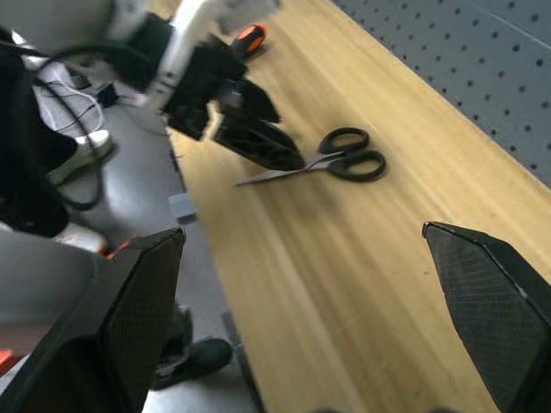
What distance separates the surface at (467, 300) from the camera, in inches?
Approx. 3.3 in.
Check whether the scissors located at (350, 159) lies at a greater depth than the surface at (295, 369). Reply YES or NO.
YES.
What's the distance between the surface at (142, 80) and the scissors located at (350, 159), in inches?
Approx. 7.2 in.
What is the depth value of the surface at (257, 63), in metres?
Approx. 0.407 m.
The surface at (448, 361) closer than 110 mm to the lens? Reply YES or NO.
NO.
